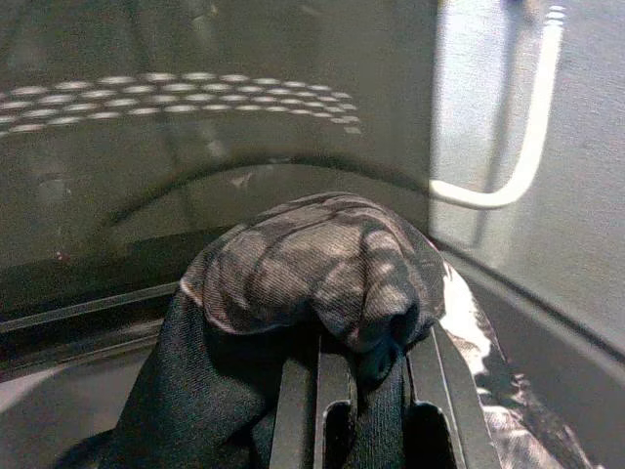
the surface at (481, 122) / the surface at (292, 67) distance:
41 centimetres.
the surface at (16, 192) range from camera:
23 centimetres.
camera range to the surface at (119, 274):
27 centimetres.
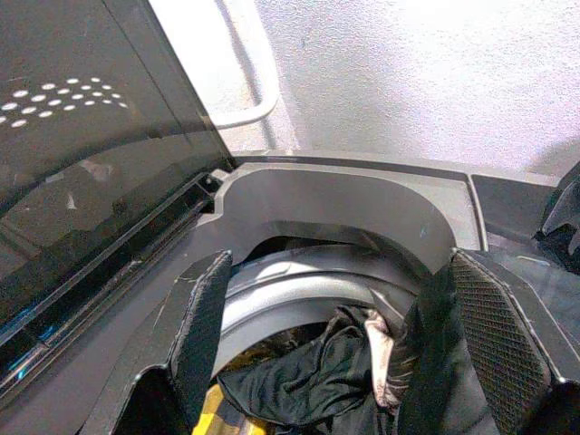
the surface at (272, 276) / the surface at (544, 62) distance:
50 centimetres.
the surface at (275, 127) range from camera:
76 centimetres.
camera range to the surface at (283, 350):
49 centimetres.
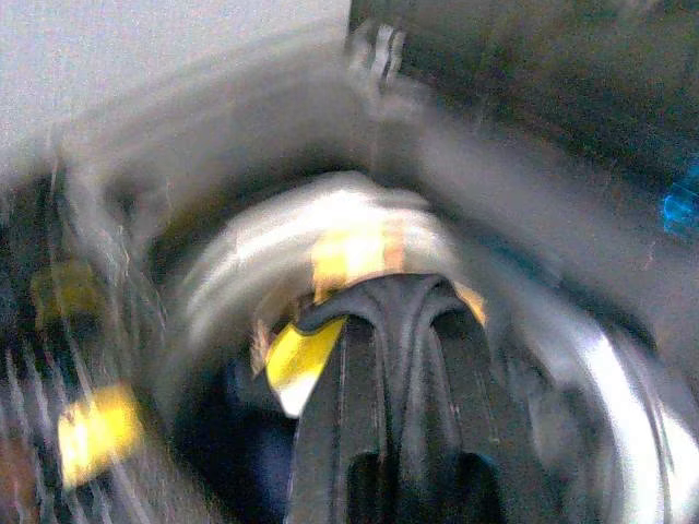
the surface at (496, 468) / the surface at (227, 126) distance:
35 centimetres.
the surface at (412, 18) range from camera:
36 centimetres.
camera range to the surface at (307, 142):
41 centimetres.
